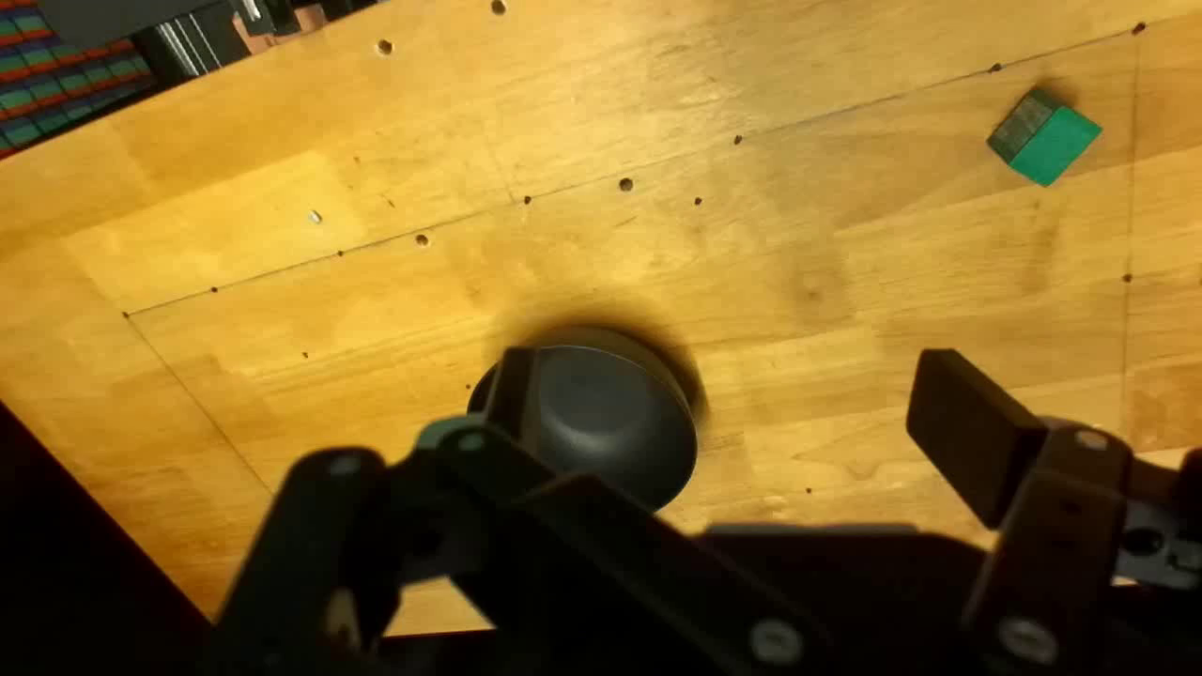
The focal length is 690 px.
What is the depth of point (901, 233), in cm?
45.8
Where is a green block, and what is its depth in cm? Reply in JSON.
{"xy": [1045, 140], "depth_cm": 37.7}
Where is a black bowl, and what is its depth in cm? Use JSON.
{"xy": [609, 422], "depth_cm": 57.4}
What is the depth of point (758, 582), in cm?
7.5
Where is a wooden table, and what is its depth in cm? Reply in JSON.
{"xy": [844, 290], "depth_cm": 48.5}
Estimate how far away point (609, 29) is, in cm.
42.6
